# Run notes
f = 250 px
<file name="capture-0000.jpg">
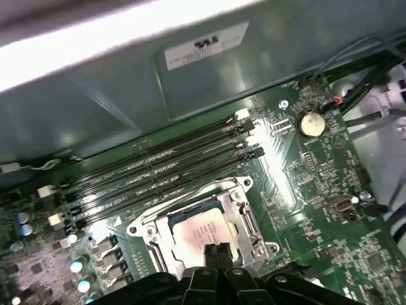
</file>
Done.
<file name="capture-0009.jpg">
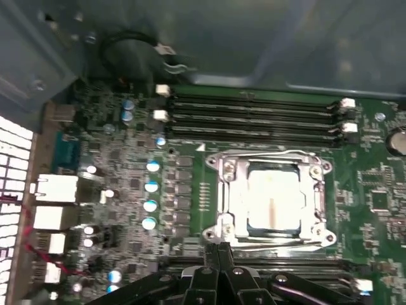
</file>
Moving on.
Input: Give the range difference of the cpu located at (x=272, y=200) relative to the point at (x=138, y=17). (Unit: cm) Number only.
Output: 4.9
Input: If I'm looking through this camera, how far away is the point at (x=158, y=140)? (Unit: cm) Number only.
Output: 19.2
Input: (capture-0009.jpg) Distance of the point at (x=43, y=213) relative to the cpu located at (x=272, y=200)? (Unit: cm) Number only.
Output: 15.7
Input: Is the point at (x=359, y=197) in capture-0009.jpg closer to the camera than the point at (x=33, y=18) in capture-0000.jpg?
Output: no
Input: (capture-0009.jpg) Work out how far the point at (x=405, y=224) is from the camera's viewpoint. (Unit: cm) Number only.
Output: 20.3
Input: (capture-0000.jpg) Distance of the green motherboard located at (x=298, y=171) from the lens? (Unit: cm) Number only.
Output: 20.4
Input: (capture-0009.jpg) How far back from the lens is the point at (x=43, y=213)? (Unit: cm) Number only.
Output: 15.6
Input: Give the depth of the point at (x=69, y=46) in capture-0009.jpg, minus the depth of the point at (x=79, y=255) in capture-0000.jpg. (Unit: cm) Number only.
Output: -5.1
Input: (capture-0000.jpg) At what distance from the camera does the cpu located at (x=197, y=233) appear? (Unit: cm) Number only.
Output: 18.7
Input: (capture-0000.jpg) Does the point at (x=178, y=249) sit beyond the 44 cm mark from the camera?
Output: no
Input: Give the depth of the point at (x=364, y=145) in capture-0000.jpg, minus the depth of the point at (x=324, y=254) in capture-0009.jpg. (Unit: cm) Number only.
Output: 3.2
